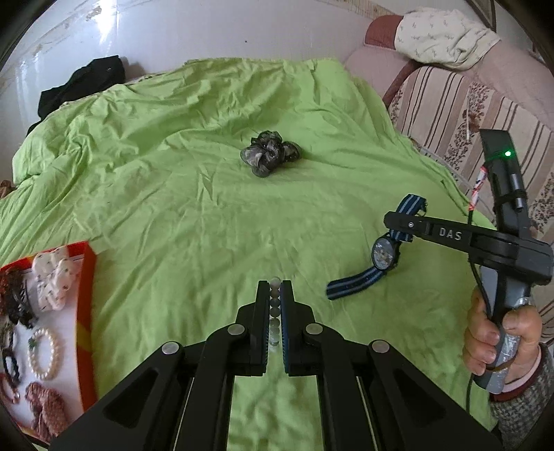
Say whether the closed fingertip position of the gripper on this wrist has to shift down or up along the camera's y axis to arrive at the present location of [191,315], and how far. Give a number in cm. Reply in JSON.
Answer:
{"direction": "down", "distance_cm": 4.6}

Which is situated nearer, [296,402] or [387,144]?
[296,402]

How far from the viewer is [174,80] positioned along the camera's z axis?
337mm

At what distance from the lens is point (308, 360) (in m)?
0.068

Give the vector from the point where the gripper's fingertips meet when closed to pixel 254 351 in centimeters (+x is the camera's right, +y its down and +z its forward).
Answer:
(-0.8, 1.0, -5.9)

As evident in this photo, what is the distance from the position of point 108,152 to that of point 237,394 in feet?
1.627

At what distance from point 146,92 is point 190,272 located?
41.1 centimetres

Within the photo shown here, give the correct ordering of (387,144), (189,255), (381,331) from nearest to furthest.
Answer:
(381,331), (189,255), (387,144)

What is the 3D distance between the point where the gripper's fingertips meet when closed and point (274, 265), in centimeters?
10.9

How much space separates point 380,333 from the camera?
0.601 ft

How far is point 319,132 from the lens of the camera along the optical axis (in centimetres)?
39.5

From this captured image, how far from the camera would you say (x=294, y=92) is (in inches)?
16.63

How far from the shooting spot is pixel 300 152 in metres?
0.375

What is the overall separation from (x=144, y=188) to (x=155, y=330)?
24.8 centimetres

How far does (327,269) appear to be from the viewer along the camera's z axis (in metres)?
0.239

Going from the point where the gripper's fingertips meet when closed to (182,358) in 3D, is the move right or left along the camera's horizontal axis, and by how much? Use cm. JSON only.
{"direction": "left", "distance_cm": 3.5}

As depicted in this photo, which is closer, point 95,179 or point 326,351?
point 326,351

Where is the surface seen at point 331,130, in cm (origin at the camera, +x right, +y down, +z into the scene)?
(11.4, -20.6, 38.6)

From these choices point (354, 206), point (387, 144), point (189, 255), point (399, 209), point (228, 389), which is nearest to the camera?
point (228, 389)

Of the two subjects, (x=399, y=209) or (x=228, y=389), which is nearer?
(x=228, y=389)

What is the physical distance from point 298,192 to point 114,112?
44.3cm

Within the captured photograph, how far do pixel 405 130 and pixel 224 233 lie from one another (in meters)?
0.547

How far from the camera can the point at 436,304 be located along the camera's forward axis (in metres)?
0.203

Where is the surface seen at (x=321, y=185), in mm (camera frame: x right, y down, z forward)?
(76, -76, 339)

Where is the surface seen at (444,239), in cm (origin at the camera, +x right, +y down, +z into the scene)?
(12.6, 0.5, 12.2)

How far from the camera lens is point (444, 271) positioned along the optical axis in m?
0.235

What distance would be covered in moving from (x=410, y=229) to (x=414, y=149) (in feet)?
1.339
